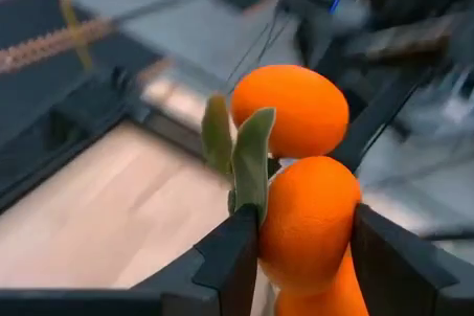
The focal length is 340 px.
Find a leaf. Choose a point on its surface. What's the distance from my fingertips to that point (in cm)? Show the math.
Where the fingertips would meet: at (302, 223), depth ≈ 11.0 cm
Leaf: at (250, 151), depth ≈ 9.9 cm
Ahead = object depth - fingertip depth = 9.9 - 11.0 = -1.1 cm
Right of the fingertips ≈ -1.6 cm
Down from the fingertips ≈ -2.3 cm
Total distance = sqrt(ahead^2 + right^2 + down^2) = sqrt((-1.1)^2 + (-1.6)^2 + (-2.3)^2) = 3.0 cm
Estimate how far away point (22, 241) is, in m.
0.392
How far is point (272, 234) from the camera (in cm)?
9.7
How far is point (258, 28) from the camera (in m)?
3.491
